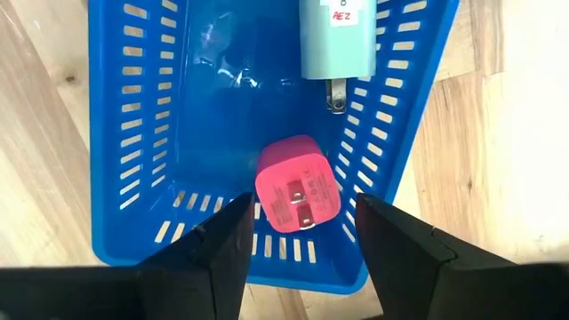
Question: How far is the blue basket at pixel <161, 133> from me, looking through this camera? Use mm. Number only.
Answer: 140

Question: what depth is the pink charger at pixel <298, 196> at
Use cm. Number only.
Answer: 12.8

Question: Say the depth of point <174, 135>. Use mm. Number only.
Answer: 154

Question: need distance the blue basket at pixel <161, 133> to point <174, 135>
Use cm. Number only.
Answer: 1.4

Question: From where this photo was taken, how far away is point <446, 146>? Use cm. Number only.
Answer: 16.6

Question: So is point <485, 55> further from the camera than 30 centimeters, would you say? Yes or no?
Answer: No

